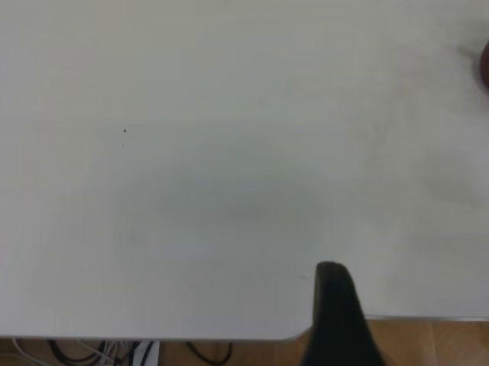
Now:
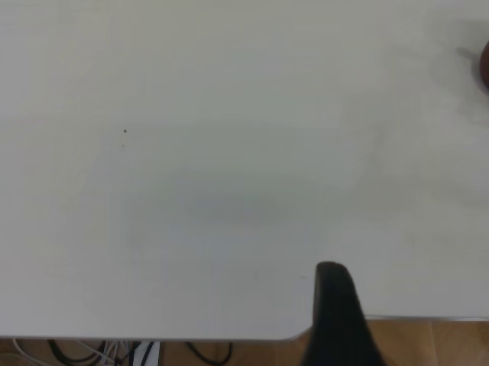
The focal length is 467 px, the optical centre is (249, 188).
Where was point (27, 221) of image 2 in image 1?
[26, 221]
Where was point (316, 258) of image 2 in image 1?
[316, 259]
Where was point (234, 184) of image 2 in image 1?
[234, 184]
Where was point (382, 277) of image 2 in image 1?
[382, 276]
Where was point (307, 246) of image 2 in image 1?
[307, 246]
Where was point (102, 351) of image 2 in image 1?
[101, 350]
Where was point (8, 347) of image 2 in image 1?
[8, 347]
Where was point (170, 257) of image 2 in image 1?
[169, 257]
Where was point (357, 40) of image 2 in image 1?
[357, 39]
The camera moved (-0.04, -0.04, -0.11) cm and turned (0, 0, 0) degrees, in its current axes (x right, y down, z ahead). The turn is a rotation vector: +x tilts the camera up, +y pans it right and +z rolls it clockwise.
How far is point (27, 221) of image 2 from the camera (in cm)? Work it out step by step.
Same point in image 1: (26, 221)
Lens distortion: small
Corrected for the turn = (26, 221) rotated by (0, 0, 0) degrees = (26, 221)
Disparity in x = 26 − 27 = -1 px, too small to triangulate
Depth by eye ≈ 50.4 cm
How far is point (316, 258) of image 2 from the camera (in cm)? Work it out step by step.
Same point in image 1: (316, 259)
Lens distortion: small
Corrected for the turn = (316, 259) rotated by (0, 0, 0) degrees = (316, 259)
Disparity in y = 259 − 258 = 1 px, too small to triangulate
Depth by eye ≈ 48.6 cm
